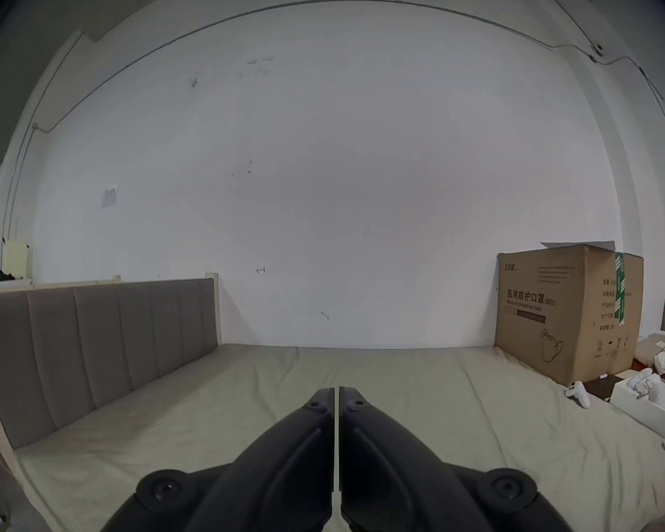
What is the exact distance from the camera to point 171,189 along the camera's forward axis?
1.297 m

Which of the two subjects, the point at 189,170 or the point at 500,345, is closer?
the point at 500,345

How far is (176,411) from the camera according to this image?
0.494m

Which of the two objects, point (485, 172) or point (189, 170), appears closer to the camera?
point (485, 172)

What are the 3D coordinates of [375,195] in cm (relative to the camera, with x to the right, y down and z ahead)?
(21.3, -35.5, 119.1)

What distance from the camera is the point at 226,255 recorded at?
1.244 metres

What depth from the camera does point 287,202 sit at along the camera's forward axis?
122.6 centimetres

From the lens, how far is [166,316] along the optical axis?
79.8 centimetres

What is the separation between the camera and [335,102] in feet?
4.020

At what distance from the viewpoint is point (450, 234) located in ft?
3.779

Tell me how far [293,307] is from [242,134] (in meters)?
1.048

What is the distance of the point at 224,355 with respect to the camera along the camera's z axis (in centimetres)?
99.6

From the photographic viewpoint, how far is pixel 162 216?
1296mm

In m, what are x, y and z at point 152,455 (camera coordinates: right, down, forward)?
(-0.378, 0.377, 0.305)

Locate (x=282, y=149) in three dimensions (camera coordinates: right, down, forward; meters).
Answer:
(-0.271, -0.645, 1.240)

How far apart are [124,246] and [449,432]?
2.026 meters

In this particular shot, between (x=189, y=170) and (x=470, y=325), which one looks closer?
(x=470, y=325)

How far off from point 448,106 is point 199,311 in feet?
5.781

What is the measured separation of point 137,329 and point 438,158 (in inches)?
61.03

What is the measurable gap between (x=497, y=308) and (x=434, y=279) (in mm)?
405

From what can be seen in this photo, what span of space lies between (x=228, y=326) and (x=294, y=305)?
0.401m
